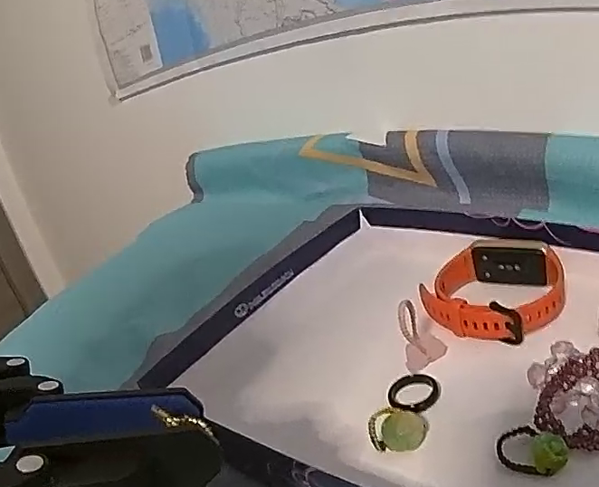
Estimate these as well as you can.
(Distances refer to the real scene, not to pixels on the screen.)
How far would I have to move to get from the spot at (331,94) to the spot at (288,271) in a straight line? The distance is about 23.6 cm.
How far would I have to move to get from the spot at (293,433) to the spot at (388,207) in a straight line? The distance is about 16.8 cm.
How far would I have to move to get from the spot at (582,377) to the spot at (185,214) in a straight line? The distance is about 48.1 cm.
